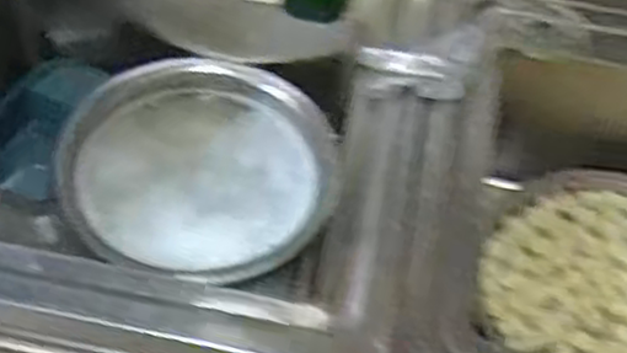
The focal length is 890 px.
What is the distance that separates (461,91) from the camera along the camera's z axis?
41.80 inches

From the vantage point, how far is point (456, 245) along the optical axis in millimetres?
941

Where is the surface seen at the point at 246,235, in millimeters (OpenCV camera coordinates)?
(-85, 74, 1110)

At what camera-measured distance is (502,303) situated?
1091 millimetres

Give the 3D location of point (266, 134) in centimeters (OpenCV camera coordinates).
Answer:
(-6.6, -5.5, 120.6)

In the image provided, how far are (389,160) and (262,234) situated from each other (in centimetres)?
21.6

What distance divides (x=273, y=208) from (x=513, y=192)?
1.032 feet

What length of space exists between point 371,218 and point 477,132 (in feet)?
0.604

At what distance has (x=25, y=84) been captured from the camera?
1217mm

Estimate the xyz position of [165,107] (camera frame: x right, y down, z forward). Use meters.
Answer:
(-0.204, -0.094, 1.220)

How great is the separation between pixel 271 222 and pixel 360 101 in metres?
0.197

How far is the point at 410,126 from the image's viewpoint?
1022 mm

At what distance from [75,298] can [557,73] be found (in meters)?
0.730

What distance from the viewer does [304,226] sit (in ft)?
3.628

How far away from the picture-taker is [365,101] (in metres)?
1.039

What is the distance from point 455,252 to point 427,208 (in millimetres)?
55

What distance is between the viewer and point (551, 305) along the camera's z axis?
111.1cm

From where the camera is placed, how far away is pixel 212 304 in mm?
947
